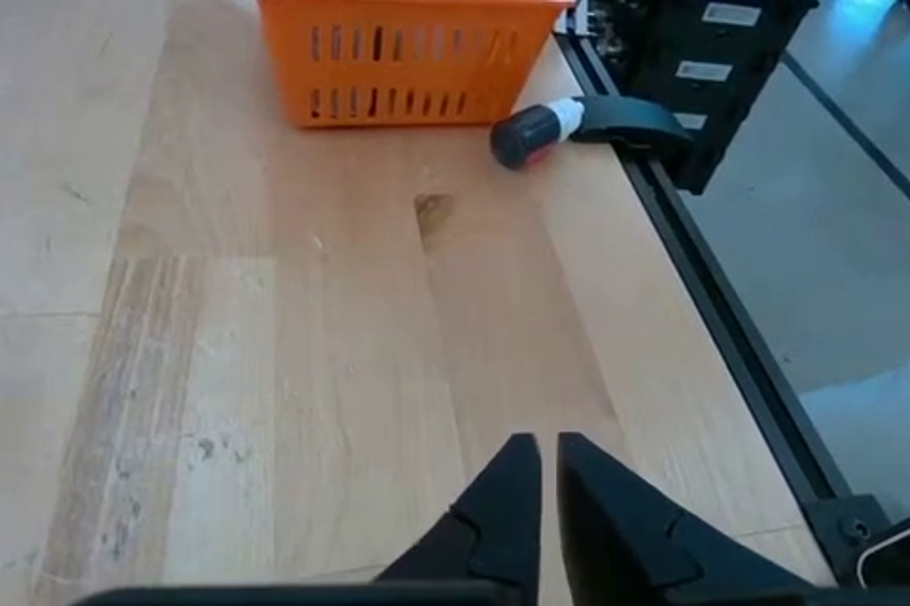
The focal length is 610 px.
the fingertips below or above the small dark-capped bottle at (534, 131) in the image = below
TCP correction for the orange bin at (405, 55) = 39 millimetres left, 79 millimetres up
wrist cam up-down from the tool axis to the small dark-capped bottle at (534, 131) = 53 millimetres up
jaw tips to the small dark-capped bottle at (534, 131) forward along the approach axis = 156 millimetres
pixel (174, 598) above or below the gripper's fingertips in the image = below
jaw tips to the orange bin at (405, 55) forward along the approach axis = 141 millimetres
